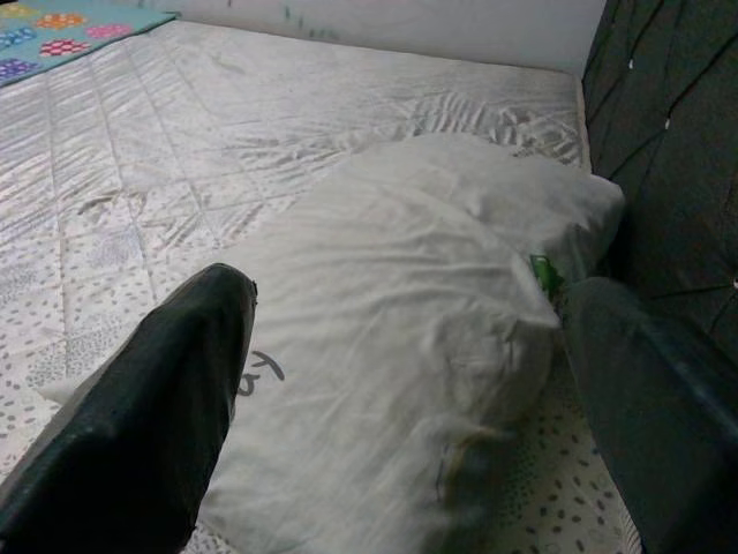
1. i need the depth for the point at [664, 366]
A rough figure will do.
69 millimeters
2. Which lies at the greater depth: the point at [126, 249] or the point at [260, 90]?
The point at [260, 90]
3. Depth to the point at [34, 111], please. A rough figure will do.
926 millimeters
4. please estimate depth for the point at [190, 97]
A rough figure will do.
1012 millimeters
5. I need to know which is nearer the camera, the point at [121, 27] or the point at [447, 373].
The point at [447, 373]
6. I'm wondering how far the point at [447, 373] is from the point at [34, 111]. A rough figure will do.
1012 millimeters
